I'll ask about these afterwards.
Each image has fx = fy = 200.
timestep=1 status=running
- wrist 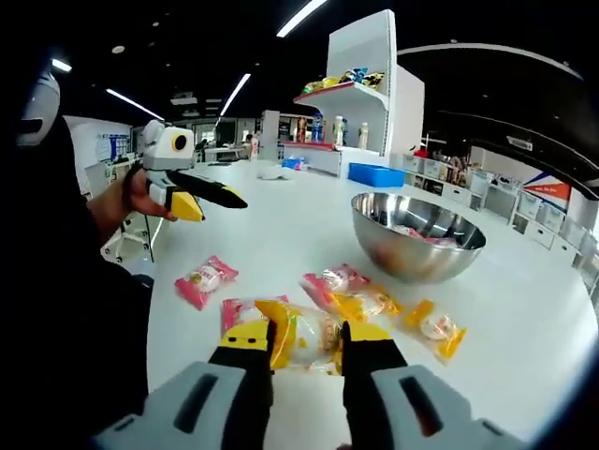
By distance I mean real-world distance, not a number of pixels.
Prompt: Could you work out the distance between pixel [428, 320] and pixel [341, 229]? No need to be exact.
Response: ~26 cm

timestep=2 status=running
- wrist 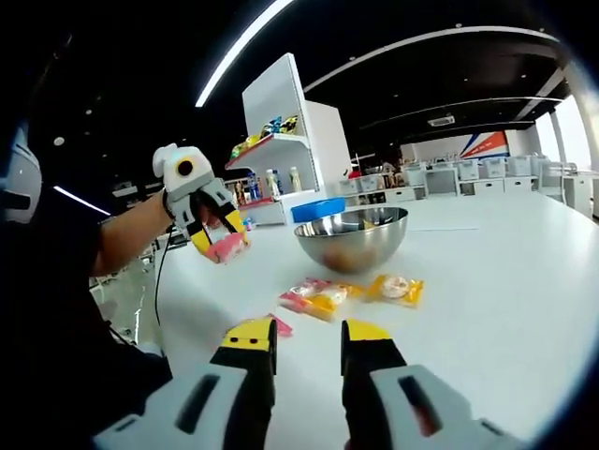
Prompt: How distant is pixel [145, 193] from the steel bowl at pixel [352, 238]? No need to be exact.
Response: ~743 cm

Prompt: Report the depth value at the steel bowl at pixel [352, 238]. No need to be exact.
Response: ~25 cm

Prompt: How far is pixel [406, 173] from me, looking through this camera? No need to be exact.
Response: ~214 cm

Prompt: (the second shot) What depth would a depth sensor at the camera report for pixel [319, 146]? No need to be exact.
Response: ~303 cm

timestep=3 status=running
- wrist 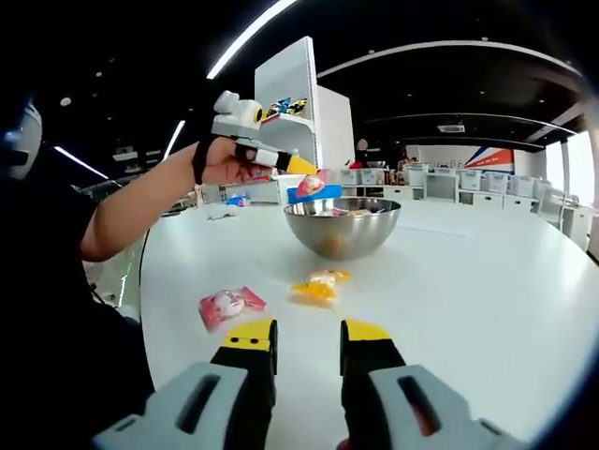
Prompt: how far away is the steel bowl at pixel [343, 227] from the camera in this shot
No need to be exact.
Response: ~25 cm

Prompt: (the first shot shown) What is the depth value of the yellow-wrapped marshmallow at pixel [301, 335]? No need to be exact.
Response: ~9 cm

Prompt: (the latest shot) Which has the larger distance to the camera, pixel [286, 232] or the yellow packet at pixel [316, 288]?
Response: Pixel [286, 232]

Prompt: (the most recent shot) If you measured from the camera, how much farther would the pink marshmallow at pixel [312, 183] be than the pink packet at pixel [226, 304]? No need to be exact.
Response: ~10 cm

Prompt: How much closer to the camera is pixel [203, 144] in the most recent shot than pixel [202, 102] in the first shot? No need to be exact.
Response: 490 cm

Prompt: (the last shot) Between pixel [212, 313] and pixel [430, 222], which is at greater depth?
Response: Pixel [430, 222]

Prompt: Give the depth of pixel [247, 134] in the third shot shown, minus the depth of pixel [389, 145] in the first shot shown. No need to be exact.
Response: -81 cm

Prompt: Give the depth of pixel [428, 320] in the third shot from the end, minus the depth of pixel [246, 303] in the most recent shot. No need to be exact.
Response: -5 cm

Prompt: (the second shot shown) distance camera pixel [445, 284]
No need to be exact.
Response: ~21 cm

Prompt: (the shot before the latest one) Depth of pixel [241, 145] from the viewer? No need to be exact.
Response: ~140 cm

